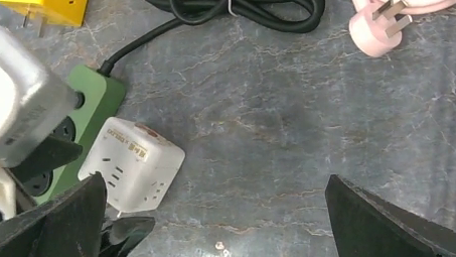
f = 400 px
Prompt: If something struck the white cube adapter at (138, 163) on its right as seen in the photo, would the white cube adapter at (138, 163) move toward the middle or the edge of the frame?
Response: the edge

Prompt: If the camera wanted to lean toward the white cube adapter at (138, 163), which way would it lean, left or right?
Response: left

